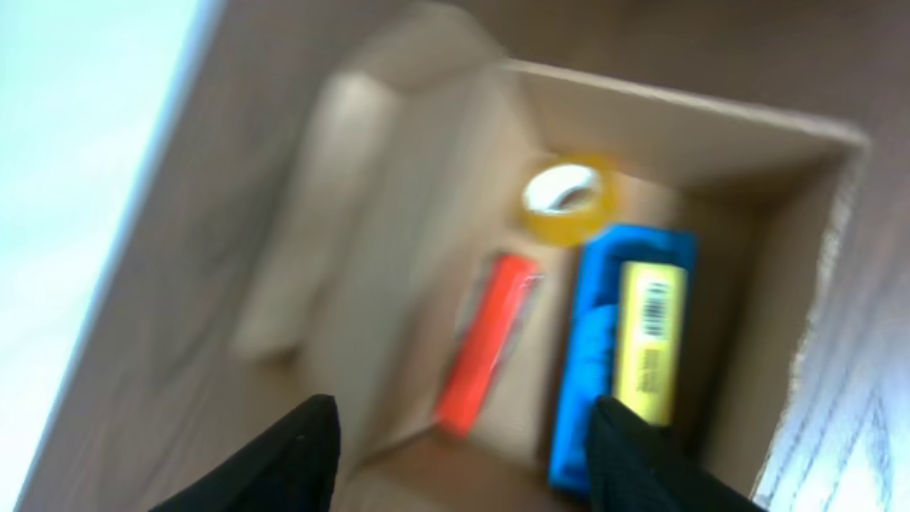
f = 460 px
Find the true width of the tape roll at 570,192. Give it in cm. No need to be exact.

I'd say 5 centimeters.

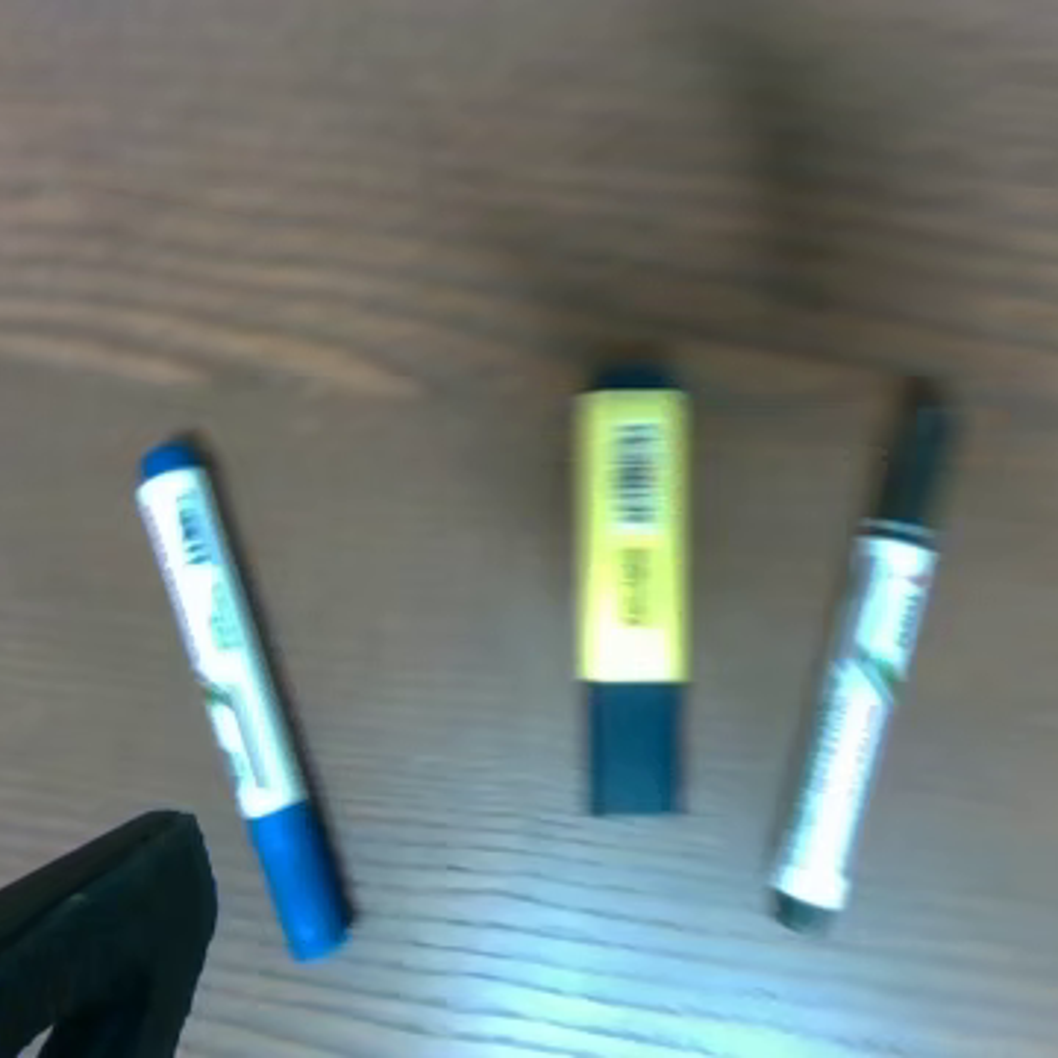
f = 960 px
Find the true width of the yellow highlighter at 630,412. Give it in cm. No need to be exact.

I'd say 3 centimeters.

